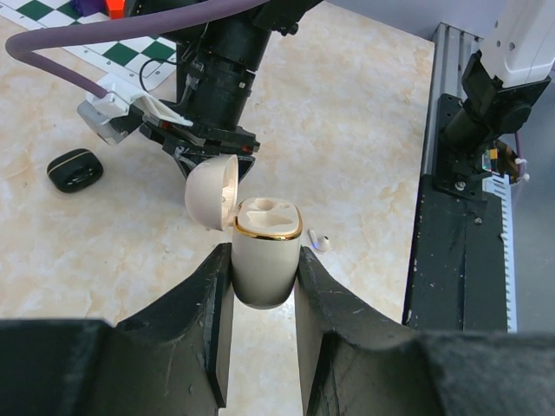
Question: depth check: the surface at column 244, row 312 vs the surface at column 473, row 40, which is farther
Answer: The surface at column 473, row 40

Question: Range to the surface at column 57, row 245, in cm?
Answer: Around 37.1 cm

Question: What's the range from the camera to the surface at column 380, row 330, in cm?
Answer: Around 7.1 cm

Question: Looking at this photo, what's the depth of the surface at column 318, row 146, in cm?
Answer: Around 51.5 cm

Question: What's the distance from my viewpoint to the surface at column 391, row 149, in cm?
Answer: Around 54.2 cm

